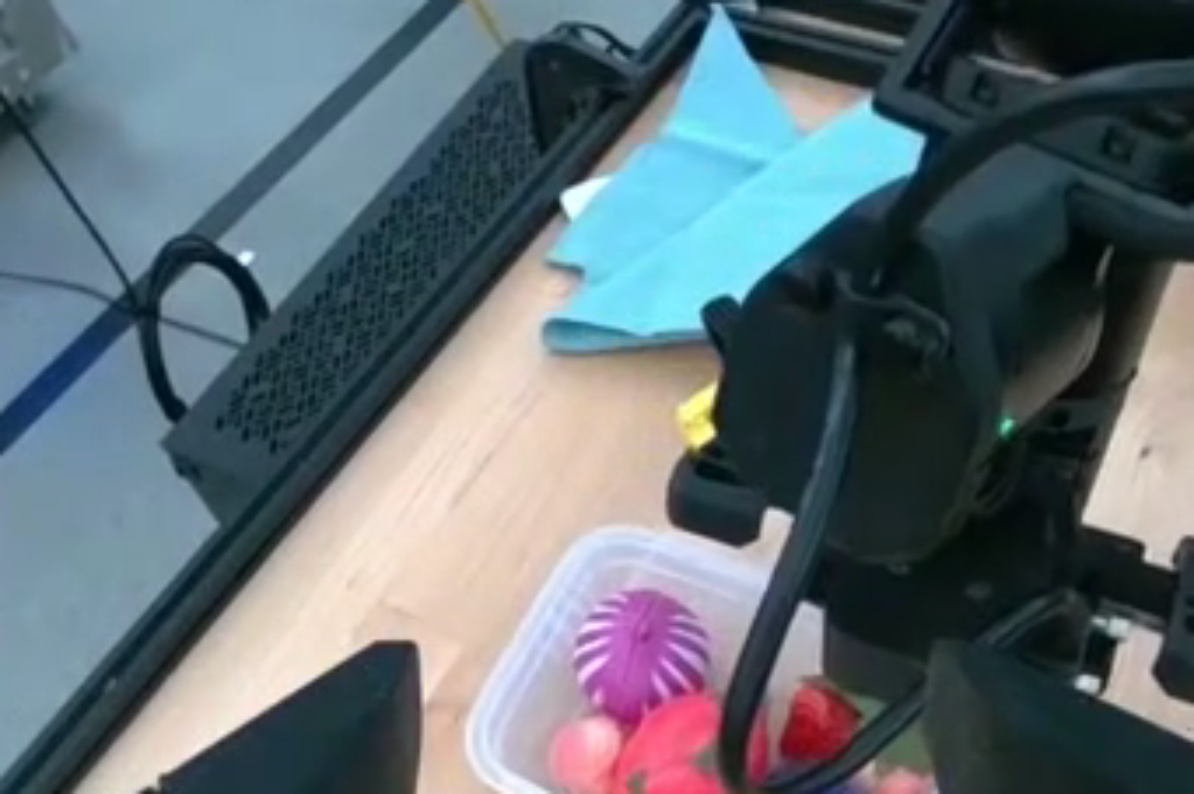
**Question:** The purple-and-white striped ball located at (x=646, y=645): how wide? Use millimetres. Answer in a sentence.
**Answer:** The purple-and-white striped ball located at (x=646, y=645) is approximately 55 mm in width.

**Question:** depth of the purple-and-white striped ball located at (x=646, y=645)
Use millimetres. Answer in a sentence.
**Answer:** Along the camera's viewing axis, the purple-and-white striped ball located at (x=646, y=645) is 446 mm out.

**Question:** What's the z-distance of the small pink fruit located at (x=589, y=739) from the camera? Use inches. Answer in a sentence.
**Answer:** Looking through the camera, the small pink fruit located at (x=589, y=739) is about 17.3 in away.

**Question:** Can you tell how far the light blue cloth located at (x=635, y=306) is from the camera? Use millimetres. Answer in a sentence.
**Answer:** The depth of the light blue cloth located at (x=635, y=306) is 577 mm.

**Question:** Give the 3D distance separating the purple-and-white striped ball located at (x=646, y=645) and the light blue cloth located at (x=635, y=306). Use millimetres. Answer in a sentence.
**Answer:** A straight line from the purple-and-white striped ball located at (x=646, y=645) to the light blue cloth located at (x=635, y=306) would be 204 mm long.

